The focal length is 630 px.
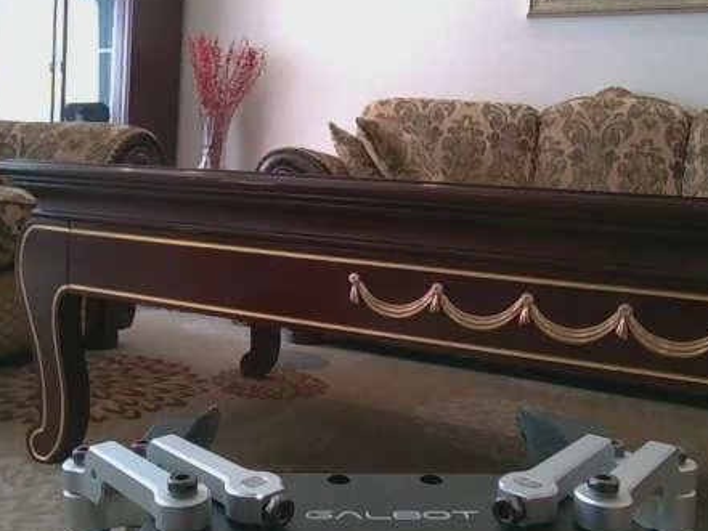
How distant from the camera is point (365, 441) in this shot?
1289mm

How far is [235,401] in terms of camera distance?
146.8cm

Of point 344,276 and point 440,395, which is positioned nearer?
point 344,276

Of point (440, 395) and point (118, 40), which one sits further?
point (118, 40)

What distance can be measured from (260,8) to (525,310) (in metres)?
2.874

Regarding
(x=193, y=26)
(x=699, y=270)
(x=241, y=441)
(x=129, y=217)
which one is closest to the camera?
(x=699, y=270)

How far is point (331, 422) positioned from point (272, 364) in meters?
0.388

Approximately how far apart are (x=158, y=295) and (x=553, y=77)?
2281 millimetres

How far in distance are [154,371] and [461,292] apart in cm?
114.3

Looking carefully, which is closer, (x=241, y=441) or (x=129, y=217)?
(x=129, y=217)

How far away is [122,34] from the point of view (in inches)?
118.13

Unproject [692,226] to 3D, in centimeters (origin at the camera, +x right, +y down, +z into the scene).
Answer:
(35.7, -4.0, 66.7)

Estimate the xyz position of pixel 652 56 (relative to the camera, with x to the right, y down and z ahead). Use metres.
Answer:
(1.213, -0.849, 2.578)

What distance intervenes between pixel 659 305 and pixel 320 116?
8.407ft

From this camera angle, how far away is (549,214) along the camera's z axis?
2.341 ft

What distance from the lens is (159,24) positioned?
10.450 feet

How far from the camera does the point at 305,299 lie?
0.861 metres

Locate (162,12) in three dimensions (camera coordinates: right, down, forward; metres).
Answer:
(-0.977, -1.296, 3.188)

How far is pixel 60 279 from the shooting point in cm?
102.0

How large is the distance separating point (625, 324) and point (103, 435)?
962mm

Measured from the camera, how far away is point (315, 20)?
309.0 centimetres

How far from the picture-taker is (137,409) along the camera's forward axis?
136.0 centimetres

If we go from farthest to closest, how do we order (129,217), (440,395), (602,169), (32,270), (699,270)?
(602,169), (440,395), (32,270), (129,217), (699,270)
